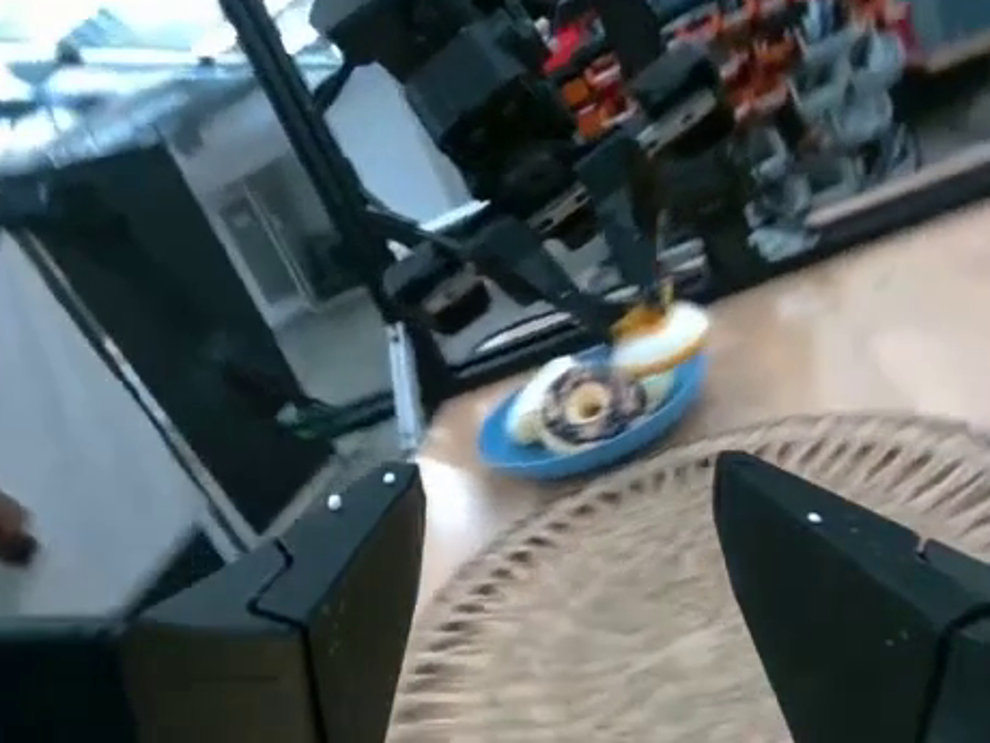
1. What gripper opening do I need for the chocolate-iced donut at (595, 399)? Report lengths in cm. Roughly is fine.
8 cm
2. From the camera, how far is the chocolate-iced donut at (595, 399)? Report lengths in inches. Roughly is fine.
20 in
